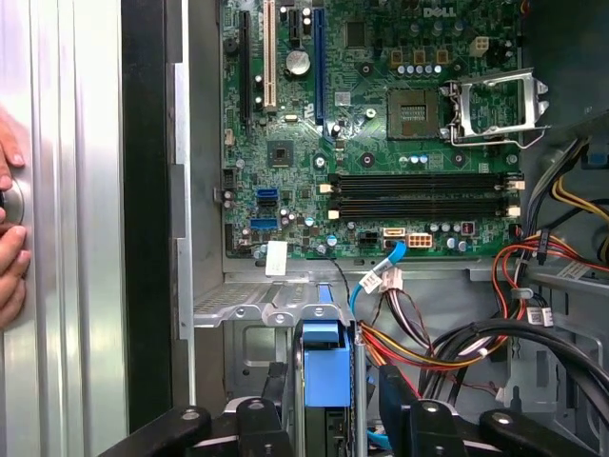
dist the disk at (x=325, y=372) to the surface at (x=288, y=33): 26.7 cm
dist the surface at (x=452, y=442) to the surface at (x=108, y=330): 32.7 cm
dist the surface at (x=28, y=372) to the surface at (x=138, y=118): 31.2 cm
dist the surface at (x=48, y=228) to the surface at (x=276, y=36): 26.4 cm
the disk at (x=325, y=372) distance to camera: 17.3 cm
